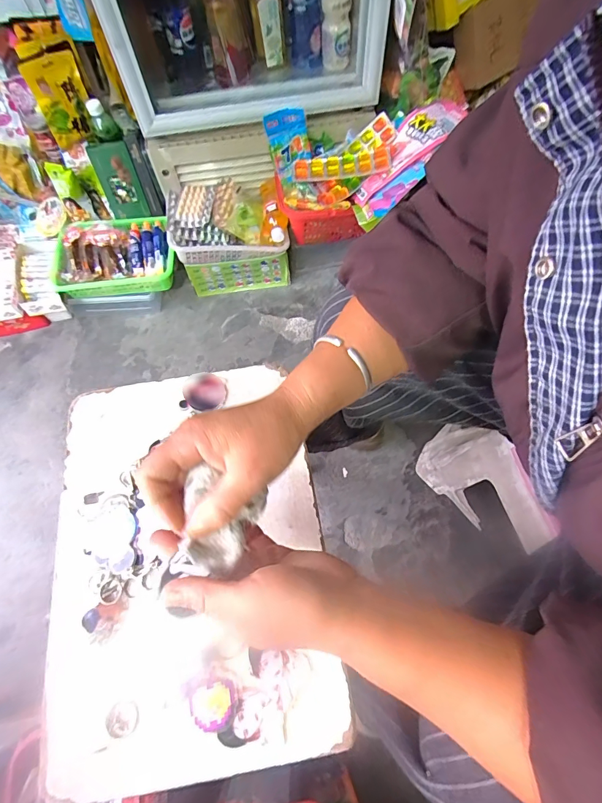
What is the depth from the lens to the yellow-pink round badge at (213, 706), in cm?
29.6
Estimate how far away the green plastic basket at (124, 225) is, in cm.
92.3
